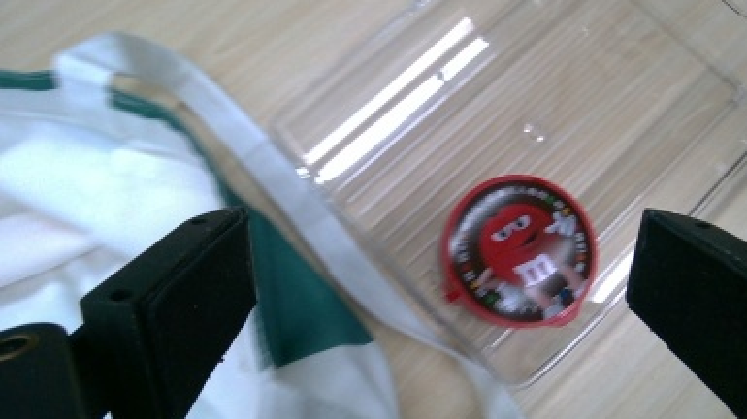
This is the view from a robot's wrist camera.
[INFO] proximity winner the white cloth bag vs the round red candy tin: the round red candy tin
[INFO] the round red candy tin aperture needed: 6.3 cm
